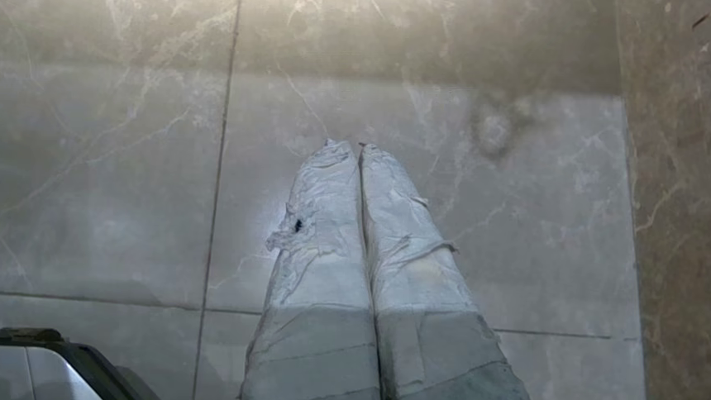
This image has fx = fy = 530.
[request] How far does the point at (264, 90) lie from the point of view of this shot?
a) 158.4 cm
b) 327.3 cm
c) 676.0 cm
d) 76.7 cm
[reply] d)
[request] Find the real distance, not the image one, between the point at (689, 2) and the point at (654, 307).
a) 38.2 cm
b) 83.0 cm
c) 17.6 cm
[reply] a)
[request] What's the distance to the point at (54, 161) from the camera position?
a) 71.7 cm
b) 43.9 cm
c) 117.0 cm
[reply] a)
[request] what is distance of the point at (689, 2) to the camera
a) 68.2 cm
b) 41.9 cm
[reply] a)
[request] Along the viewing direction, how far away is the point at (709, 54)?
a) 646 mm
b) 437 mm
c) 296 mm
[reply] a)
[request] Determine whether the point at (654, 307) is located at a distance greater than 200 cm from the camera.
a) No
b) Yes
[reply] a)
